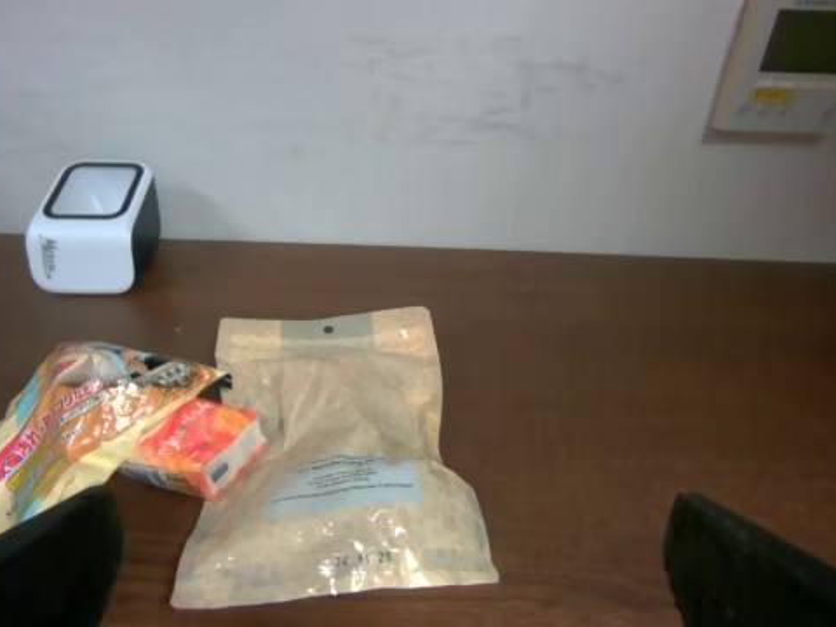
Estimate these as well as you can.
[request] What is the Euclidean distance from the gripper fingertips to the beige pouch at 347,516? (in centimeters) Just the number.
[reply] 18.1
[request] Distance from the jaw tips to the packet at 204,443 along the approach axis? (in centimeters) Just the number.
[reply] 17.1
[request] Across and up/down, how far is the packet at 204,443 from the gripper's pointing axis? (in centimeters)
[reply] left: 10.0 and down: 11.7
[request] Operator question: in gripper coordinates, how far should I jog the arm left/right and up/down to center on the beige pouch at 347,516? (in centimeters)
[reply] left: 2.1 and down: 12.6
